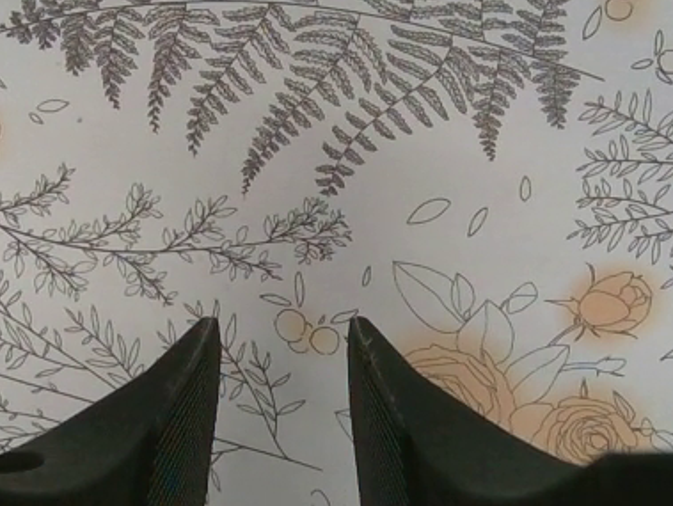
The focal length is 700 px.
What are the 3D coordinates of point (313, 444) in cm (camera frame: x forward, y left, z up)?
(20.1, 0.7, -5.5)

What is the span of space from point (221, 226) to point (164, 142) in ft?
0.092

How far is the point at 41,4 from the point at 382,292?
0.407 feet

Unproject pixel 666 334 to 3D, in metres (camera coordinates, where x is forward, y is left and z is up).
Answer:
(0.194, -0.089, -0.022)

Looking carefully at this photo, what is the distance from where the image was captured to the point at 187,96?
0.622ft

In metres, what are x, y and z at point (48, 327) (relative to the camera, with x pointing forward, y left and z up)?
(0.199, 0.085, -0.022)

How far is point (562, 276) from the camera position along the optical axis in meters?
0.193

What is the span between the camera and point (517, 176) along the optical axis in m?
0.189

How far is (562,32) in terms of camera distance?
184 mm

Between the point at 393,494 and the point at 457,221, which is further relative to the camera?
the point at 457,221

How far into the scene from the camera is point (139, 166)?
19.2cm

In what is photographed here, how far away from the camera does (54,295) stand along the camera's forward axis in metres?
0.198

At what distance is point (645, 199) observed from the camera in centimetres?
18.9

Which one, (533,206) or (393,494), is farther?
(533,206)

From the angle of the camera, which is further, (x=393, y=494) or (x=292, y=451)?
(x=292, y=451)

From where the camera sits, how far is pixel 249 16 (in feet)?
0.611

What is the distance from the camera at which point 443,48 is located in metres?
0.186

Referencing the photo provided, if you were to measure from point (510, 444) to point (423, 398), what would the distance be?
0.018 m

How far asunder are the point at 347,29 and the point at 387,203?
0.048 m

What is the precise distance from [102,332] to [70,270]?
0.066ft

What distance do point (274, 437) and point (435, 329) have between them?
56 millimetres
